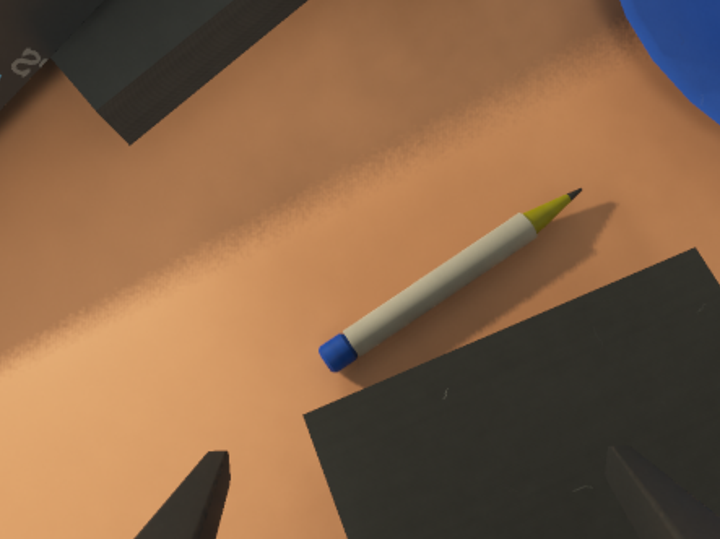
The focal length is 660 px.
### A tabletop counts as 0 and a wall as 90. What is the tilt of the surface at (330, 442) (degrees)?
0°

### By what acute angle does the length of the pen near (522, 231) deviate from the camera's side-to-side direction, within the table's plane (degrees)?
33°

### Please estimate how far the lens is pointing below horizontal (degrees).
71°

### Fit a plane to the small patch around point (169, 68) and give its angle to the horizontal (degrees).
90°

